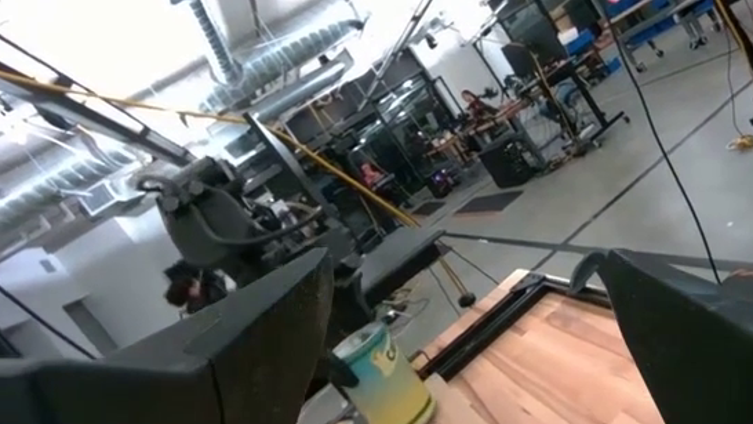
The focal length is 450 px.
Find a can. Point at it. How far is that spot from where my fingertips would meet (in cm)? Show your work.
Where the fingertips would meet: pixel (477, 265), depth ≈ 10.9 cm
Can: pixel (389, 397), depth ≈ 42.6 cm
Ahead = object depth − fingertip depth = 42.6 − 10.9 = 31.7 cm
Right of the fingertips ≈ -5.3 cm
Down from the fingertips ≈ 18.0 cm
Distance = √(ahead² + right² + down²) = √(31.7² + (-5.3)² + 18.0²) = 36.8 cm
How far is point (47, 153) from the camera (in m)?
3.837
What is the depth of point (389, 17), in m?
5.157
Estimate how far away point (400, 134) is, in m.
5.522
